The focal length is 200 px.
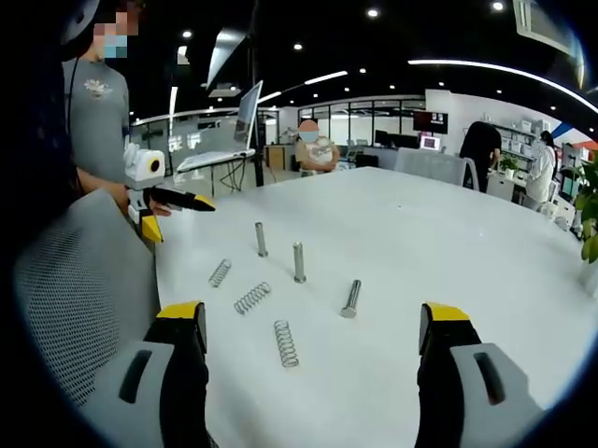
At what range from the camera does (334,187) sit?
0.76 metres

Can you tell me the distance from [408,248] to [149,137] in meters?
6.55

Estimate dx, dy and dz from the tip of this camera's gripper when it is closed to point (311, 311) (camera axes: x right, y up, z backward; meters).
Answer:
(0.001, -0.045, -0.088)

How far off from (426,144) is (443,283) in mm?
3578

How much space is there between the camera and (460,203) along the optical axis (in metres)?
0.58

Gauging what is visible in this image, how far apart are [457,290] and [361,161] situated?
507.0cm

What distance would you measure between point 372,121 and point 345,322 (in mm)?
6403

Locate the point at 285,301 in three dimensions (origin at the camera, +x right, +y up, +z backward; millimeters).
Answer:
(-27, -101, -229)

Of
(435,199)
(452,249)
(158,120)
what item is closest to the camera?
(452,249)

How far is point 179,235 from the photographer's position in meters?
0.39

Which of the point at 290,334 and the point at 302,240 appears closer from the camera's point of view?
the point at 290,334

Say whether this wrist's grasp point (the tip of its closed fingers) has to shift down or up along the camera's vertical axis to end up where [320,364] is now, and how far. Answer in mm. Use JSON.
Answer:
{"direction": "down", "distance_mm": 73}

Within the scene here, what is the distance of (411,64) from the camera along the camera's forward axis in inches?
122.52

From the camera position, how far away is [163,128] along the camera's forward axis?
425.6cm

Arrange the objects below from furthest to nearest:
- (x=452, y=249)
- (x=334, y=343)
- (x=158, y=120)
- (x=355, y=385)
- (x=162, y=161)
(x=158, y=120)
(x=452, y=249)
(x=162, y=161)
(x=334, y=343)
(x=355, y=385)

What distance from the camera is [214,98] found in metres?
4.63

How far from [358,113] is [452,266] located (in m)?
6.44

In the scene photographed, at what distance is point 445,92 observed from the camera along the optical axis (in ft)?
12.00

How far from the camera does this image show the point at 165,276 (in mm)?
256

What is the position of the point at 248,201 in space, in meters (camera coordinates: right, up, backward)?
(-0.189, 0.059, -0.613)

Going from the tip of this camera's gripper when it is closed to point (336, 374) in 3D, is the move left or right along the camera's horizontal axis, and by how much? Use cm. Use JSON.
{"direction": "right", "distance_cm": 2.2}

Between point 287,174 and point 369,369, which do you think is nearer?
point 369,369

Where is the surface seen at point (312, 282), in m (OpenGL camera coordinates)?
(0.007, -0.086, -0.262)

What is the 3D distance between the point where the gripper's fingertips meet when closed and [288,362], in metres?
0.08

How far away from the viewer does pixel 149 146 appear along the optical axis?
4.13m

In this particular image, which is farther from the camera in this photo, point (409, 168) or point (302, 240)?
point (409, 168)

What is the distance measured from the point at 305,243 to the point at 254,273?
0.385 feet
